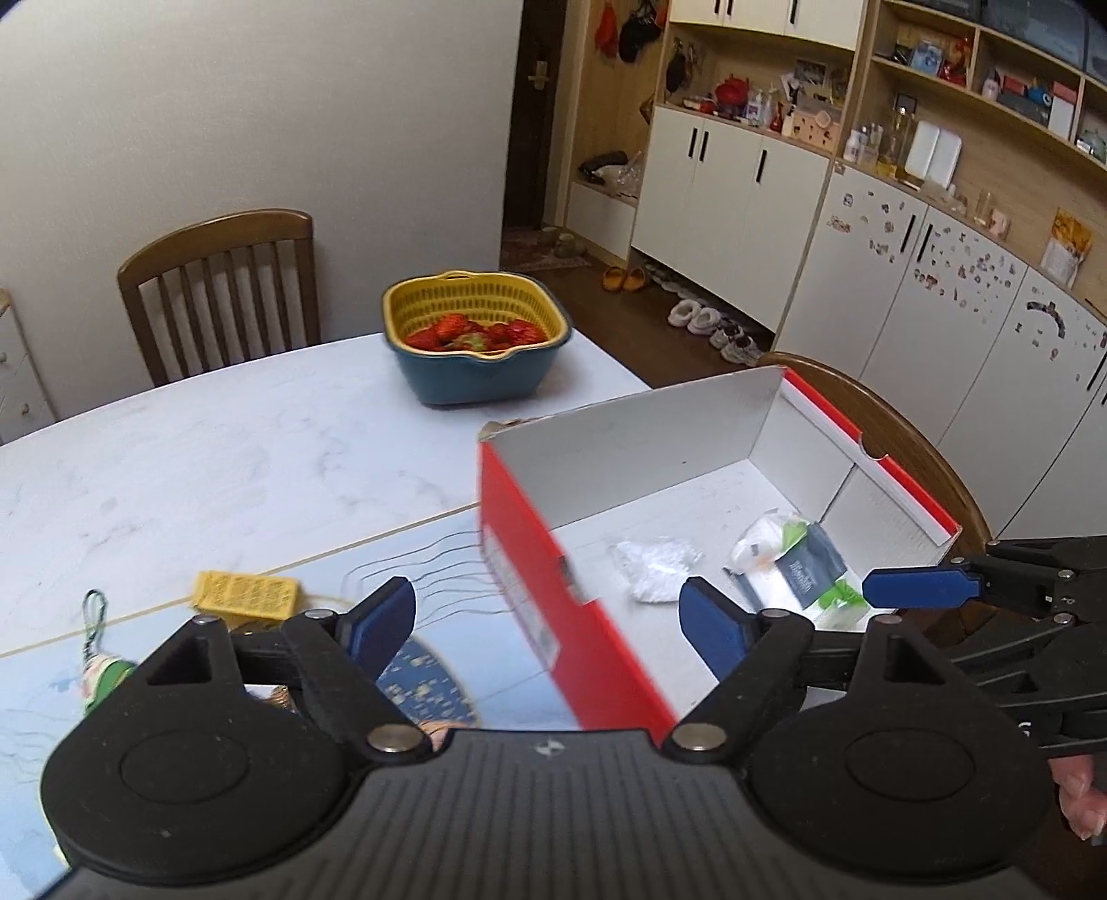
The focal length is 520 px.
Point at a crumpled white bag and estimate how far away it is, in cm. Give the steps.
Pixel: (654, 565)
Edge pixels: (619, 573), (694, 570)
Apparent span = √((694 - 619)² + (573 - 570)²) = 75 px
True span ≈ 5.5 cm
Distance from the camera = focal length × true span / apparent span = 520 × 5.5 / 75 = 38.1 cm
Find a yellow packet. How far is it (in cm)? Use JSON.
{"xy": [246, 593], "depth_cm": 28.5}
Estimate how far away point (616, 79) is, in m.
2.43
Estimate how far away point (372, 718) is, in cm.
6.4
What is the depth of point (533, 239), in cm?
292.4
